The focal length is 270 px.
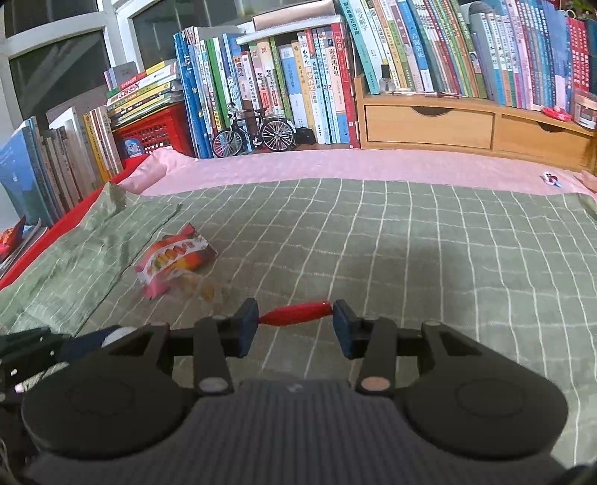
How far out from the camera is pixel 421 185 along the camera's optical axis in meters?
0.324

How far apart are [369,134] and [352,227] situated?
0.256m

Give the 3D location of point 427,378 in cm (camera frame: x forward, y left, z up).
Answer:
(5.4, -3.1, -3.3)

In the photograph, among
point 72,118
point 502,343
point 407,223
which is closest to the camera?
point 502,343

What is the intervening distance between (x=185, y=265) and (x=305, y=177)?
0.736 ft

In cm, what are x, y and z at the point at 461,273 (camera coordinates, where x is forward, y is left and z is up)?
(20.1, -13.8, -2.9)

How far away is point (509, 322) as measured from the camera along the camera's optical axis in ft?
0.501

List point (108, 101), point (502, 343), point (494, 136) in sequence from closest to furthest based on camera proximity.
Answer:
point (502, 343)
point (494, 136)
point (108, 101)

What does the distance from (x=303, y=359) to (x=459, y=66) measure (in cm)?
52.7

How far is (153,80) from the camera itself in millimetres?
481

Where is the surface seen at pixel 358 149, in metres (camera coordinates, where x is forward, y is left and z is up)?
(0.479, -0.115, 0.161)

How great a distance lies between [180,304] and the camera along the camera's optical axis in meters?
0.229

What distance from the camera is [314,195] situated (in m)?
0.350

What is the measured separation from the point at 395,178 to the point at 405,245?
14.4cm

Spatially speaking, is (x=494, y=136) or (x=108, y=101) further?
(x=108, y=101)

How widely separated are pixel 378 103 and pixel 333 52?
123 millimetres

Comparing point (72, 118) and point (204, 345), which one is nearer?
point (204, 345)

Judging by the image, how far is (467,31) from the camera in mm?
318

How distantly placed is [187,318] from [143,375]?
0.570 ft

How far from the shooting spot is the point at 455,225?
0.823 ft

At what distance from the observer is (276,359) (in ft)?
0.576

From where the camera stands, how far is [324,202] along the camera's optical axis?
1.089ft

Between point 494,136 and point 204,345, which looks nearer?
point 204,345
